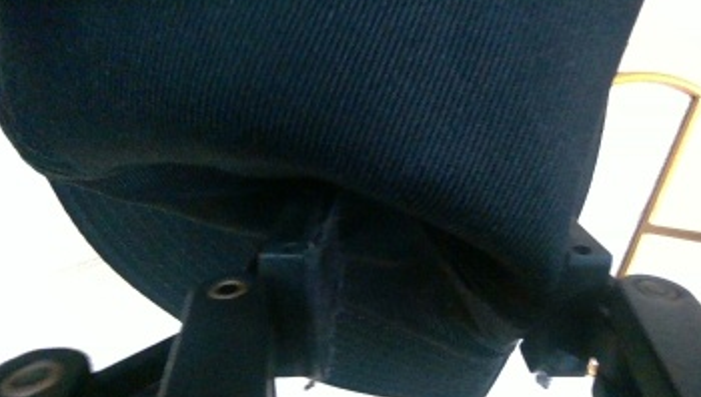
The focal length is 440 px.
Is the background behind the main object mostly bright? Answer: Yes, the background is mostly bright white.
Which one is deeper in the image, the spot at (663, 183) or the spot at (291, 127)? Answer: spot at (663, 183)
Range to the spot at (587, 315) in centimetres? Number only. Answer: 7.4
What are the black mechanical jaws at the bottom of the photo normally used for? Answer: Gripping and holding things
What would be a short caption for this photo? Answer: Dark ribbed fabric cap up close
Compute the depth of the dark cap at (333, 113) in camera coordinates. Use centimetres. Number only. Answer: 6.6
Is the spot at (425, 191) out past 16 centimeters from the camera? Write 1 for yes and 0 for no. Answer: 0
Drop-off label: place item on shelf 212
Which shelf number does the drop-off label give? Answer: Shelf 212
